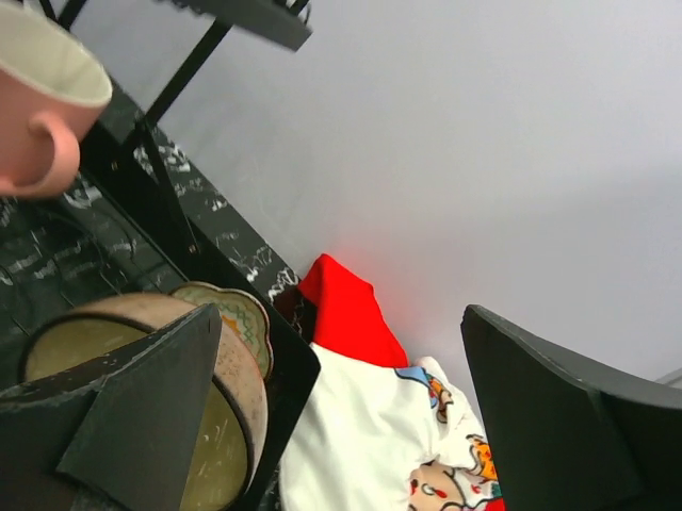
Estimate the distance that separates the spot at pixel [87, 446] and the spot at pixel [340, 83].
[A] 326.5 centimetres
[B] 90.8 centimetres
[C] 172.2 centimetres
[D] 47.9 centimetres
-> [D]
distance camera the spot at pixel [241, 220]
[A] 227.2 centimetres
[B] 113.0 centimetres
[C] 56.3 centimetres
[D] 456.5 centimetres
-> [C]
Of the two, the spot at pixel [87, 446] and the spot at pixel [232, 284], which is closest to the camera?
[A] the spot at pixel [87, 446]
[B] the spot at pixel [232, 284]
-> [A]
does the camera sit more than 30 centimetres from the spot at pixel [86, 36]
[A] Yes
[B] No
-> [A]
Which of these is closer to the viewer: the spot at pixel [151, 343] or the spot at pixel [443, 272]?
[A] the spot at pixel [443, 272]
[B] the spot at pixel [151, 343]
-> [B]
